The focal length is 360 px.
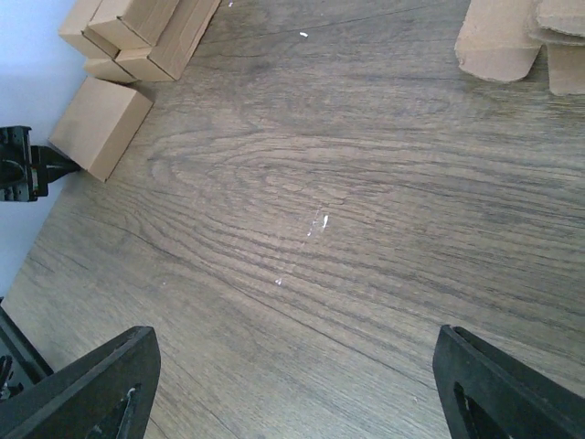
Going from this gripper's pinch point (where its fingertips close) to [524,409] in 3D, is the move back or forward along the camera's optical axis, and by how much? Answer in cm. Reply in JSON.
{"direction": "back", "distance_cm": 3.4}

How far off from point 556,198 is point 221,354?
27.1cm

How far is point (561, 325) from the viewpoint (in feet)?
0.634

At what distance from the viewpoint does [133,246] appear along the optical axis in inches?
16.74

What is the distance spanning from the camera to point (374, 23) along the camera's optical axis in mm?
349

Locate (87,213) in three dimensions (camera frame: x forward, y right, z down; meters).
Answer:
(0.514, -0.295, -0.009)

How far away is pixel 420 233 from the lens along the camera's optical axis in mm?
252

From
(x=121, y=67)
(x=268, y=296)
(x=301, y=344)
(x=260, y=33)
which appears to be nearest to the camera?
(x=301, y=344)

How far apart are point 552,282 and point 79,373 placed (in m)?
0.233

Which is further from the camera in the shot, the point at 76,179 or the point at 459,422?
the point at 76,179

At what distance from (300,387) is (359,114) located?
0.230 meters

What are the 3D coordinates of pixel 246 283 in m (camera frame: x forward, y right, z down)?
(0.318, -0.040, 0.057)

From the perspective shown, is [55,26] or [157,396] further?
[55,26]

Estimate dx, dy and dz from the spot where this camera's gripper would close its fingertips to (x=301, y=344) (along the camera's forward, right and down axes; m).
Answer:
(0.175, 0.006, 0.060)

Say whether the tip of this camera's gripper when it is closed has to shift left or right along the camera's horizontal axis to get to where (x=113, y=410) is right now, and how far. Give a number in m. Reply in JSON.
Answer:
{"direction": "left", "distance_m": 0.041}

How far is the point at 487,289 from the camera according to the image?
21.8 cm

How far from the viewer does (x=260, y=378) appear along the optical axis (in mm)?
278

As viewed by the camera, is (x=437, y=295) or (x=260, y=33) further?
(x=260, y=33)

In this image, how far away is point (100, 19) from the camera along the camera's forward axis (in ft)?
1.541

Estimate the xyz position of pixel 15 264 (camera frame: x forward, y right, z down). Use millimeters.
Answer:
(565, -441, 72)

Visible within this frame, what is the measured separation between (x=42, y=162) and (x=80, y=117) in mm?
113

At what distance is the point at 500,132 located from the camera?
0.247 meters

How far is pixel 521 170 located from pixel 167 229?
34.0cm

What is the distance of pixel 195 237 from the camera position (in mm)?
375

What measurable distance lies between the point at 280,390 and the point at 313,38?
350 millimetres

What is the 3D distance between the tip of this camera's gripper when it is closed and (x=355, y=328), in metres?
0.169

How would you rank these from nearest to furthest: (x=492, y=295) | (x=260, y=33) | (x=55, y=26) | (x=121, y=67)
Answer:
(x=492, y=295) → (x=260, y=33) → (x=121, y=67) → (x=55, y=26)
